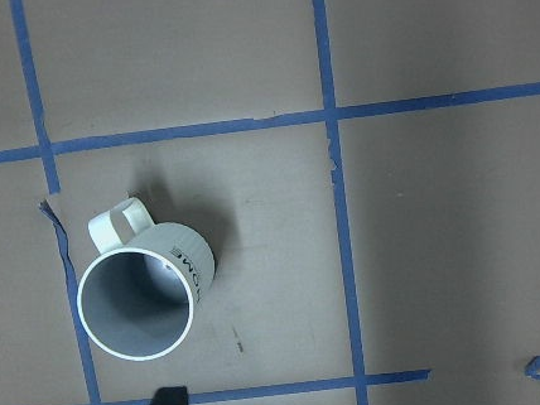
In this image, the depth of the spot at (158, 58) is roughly 48 cm.
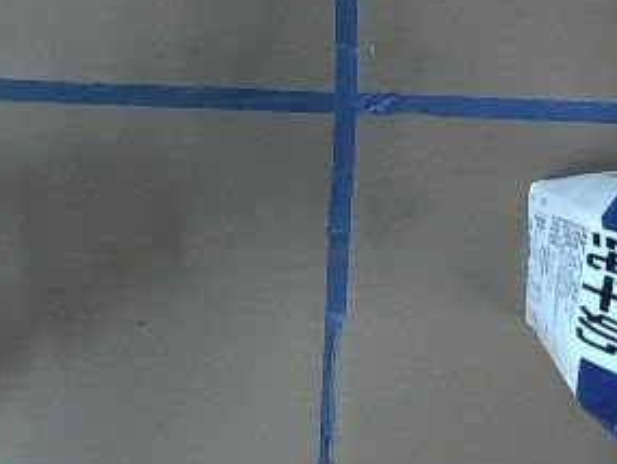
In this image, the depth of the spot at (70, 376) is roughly 51 cm.
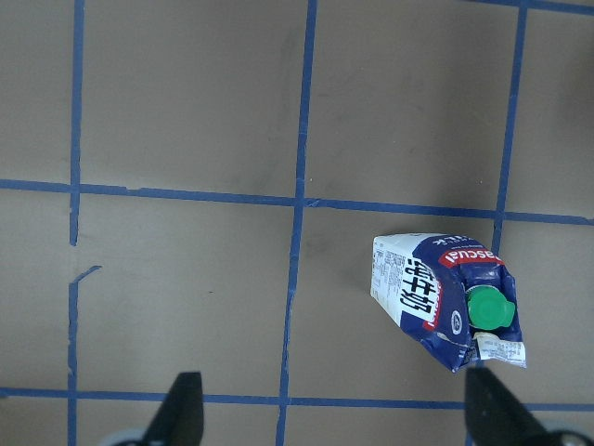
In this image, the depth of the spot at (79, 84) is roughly 46 cm.
